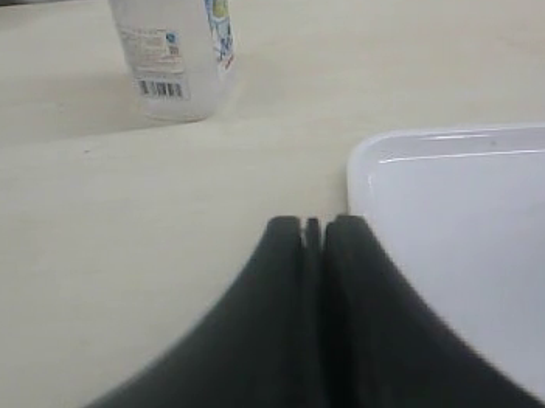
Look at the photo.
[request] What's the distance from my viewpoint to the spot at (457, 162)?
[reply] Approximately 0.435 metres.
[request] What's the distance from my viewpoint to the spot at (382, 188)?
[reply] Approximately 0.424 metres.
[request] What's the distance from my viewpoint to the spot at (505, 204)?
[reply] Approximately 0.404 metres.
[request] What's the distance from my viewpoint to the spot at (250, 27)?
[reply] Approximately 0.599 metres.
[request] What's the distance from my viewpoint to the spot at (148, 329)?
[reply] Approximately 0.371 metres.
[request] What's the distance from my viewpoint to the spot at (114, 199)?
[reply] Approximately 0.449 metres.
